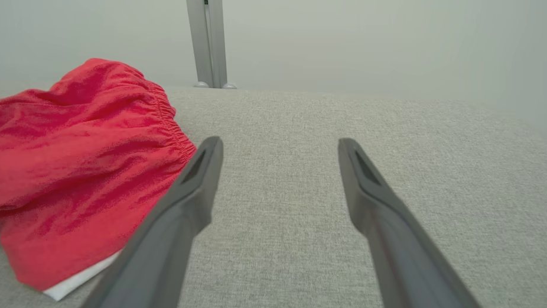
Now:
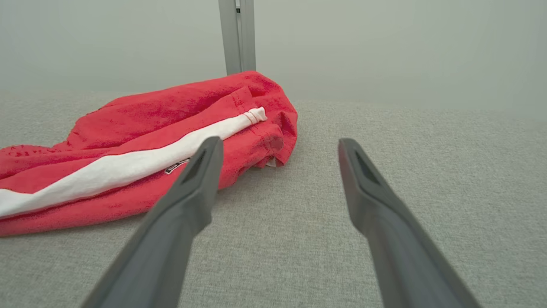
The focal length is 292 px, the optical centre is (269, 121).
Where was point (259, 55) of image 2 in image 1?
[229, 47]
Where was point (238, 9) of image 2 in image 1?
[206, 1]
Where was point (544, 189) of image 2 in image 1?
[500, 174]
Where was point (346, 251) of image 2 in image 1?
[301, 241]
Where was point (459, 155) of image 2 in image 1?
[420, 143]
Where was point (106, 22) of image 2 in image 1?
[66, 11]
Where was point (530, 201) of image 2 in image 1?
[486, 186]
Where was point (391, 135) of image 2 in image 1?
[354, 123]
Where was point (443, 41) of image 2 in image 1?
[411, 32]
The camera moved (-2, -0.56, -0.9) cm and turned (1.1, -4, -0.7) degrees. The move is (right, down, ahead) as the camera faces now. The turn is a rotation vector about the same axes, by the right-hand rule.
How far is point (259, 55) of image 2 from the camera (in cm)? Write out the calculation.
In image 1: (229, 47)
Lens distortion: small
Without the rotation = (229, 47) rotated by (-1.1, 4, 0.7) degrees = (251, 53)
Disparity in x = 251 - 259 = -8 px, too small to triangulate
Depth by eye ~ 70.5 cm
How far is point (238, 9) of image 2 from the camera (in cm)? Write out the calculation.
In image 1: (206, 1)
Lens distortion: small
Without the rotation = (206, 1) rotated by (-1.1, 4, 0.7) degrees = (229, 8)
Disparity in x = 229 - 238 = -9 px, too small to triangulate
Depth by eye ~ 66.1 cm
